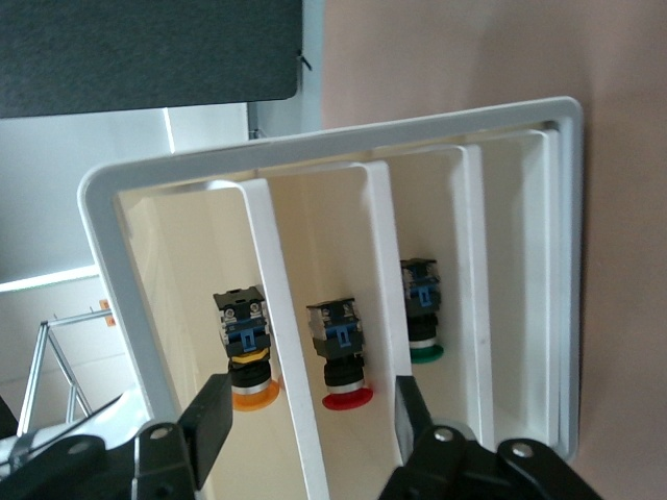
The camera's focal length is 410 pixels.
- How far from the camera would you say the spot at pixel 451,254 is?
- I'd say 28.2 cm.
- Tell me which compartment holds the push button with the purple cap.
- No button has a purple cap; the caps are orange, red and green.
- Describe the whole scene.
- A pale tray with a grey rim is split into four compartments, and three of them hold a push-button switch with an orange, red or green cap. Black gripper fingers reach in from the bottom, with a pinkish-tan surface on the right. A dark grey panel is at the top left, and a metal frame stands in the background on the left.
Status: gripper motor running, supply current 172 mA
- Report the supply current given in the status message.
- 172 mA
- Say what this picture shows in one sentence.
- A divided, light-coloured tray holds three push-button switches in separate compartments, with black gripper fingers at the bottom edge.
